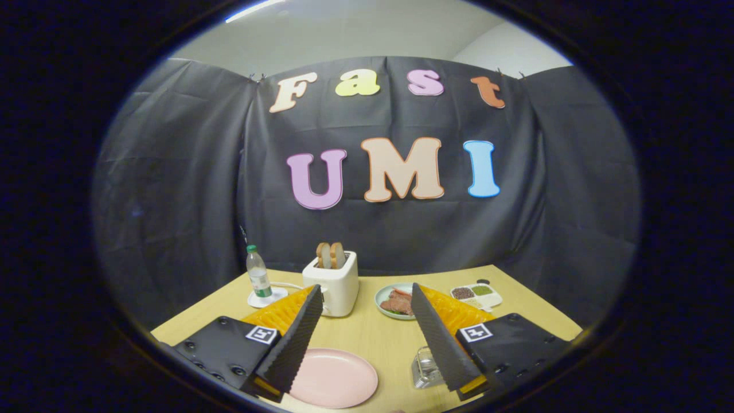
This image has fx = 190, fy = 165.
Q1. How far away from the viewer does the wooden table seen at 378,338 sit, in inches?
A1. 14.3 in

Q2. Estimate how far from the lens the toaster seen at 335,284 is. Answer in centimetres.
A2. 43.1 cm

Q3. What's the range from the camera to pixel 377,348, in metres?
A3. 0.327 m

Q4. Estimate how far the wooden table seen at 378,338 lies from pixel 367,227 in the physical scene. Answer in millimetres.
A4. 519 mm

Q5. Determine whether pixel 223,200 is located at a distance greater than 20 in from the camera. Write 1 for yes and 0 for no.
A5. 1

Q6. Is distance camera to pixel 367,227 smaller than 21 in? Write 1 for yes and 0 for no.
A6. 0

